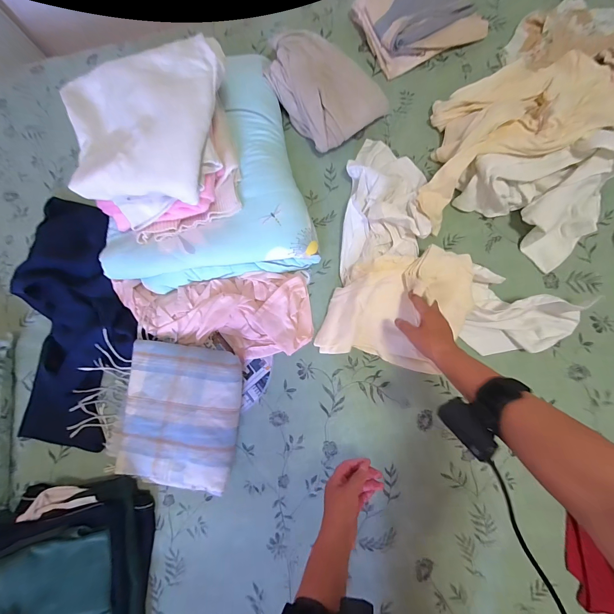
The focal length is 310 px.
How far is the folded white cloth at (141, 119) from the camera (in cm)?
54.0
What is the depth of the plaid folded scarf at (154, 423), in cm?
63.3
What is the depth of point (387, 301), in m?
0.55
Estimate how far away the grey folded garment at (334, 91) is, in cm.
69.4
